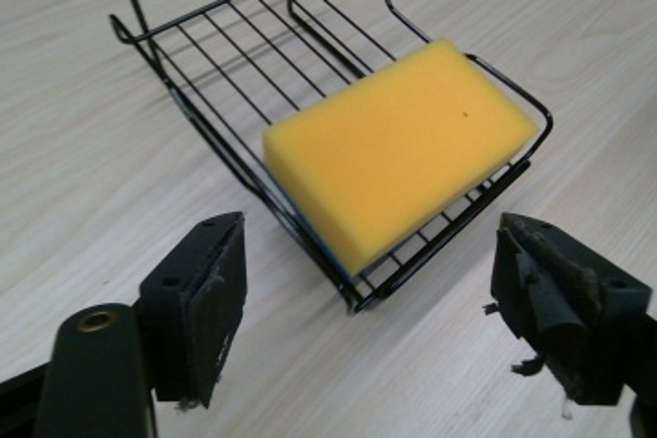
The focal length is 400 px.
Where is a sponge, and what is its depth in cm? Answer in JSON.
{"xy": [375, 157], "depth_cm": 16.8}
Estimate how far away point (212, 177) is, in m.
0.231
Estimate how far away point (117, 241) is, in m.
0.210
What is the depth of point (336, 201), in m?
0.158
